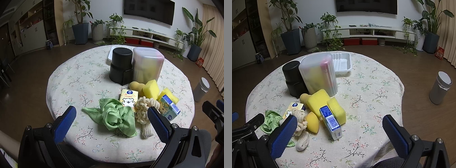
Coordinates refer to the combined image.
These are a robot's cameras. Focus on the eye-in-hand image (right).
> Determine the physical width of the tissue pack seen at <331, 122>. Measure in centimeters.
I'd estimate 2.7 cm.
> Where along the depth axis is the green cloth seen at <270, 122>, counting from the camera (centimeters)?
Around 20.3 cm.
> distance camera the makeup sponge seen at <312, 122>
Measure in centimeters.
24.5 cm from the camera.
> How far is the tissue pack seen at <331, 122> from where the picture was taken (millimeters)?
220 mm.
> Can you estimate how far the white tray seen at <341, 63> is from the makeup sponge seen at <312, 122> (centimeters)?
I get 36.1 cm.
